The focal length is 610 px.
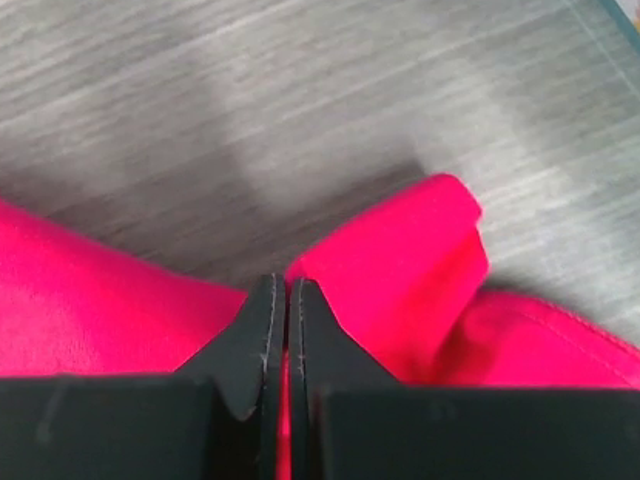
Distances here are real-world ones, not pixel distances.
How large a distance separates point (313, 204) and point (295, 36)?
50 mm

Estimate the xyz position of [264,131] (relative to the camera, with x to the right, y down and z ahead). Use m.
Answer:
(-0.017, -0.033, 0.182)

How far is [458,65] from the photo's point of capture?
7.08 inches

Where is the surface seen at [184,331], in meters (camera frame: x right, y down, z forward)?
(-0.038, 0.025, 0.166)

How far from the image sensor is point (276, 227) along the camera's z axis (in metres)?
0.19

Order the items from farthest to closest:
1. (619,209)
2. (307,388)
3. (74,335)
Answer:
(619,209), (74,335), (307,388)

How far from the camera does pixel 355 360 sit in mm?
94

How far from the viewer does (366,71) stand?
0.18 m

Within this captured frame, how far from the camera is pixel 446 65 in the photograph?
180mm

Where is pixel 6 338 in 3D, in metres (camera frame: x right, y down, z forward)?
(-0.090, 0.028, 0.171)

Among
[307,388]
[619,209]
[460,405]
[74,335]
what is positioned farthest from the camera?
[619,209]

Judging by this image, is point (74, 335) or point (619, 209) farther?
point (619, 209)

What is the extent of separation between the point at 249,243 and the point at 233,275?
0.01 meters

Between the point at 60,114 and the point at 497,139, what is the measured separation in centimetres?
13.3

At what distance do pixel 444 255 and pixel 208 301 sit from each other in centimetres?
6.9

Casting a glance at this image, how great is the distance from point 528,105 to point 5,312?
16.5 cm

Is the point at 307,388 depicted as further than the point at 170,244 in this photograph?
No

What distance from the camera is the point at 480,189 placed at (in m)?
0.19

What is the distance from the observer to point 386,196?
0.19 meters

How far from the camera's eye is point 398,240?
167mm

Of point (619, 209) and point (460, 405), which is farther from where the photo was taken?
point (619, 209)

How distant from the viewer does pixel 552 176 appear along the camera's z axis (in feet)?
0.61

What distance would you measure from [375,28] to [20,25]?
0.347 ft
